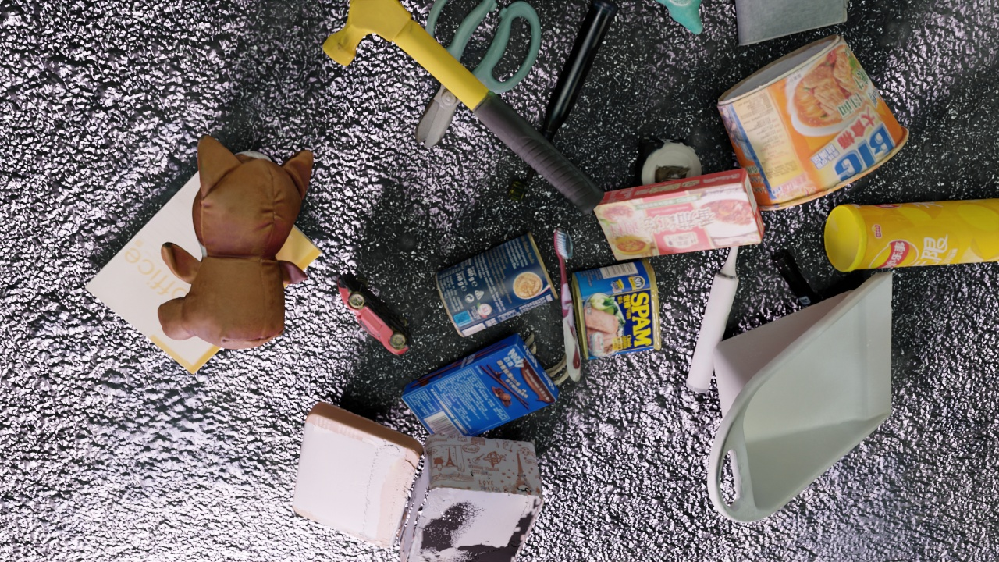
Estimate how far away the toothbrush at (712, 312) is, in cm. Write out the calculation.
Opposite edges: (735, 246), (695, 392)
Physical span across the view ≈ 16.9 cm
Span in the image = sqrt((735 - 695)^2 + (392 - 246)^2) = 151 px
Focal length ≈ 720 px
Depth = focal length * physical span / span in the image = 720 * 16.9 / 151 = 80.6 cm
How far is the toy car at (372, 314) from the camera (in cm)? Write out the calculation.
Opposite edges: (338, 279), (407, 350)
Physical span across the view ≈ 10.5 cm
Span in the image = sqrt((407 - 338)^2 + (350 - 279)^2) = 99 px
Depth = focal length * physical span / span in the image = 720 * 10.5 / 99 = 76.4 cm
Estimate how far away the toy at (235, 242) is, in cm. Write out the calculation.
Opposite edges: (219, 141), (219, 347)
Physical span across the view ≈ 19.9 cm
Span in the image = 347 - 141 = 206 px
Depth = focal length * physical span / span in the image = 720 * 19.9 / 206 = 69.6 cm
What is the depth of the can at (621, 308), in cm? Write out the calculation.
Opposite edges: (611, 264), (626, 353)
Physical span across the view ≈ 9.7 cm
Span in the image = sqrt((626 - 611)^2 + (353 - 264)^2) = 90 px
Depth = focal length * physical span / span in the image = 720 * 9.7 / 90 = 77.6 cm
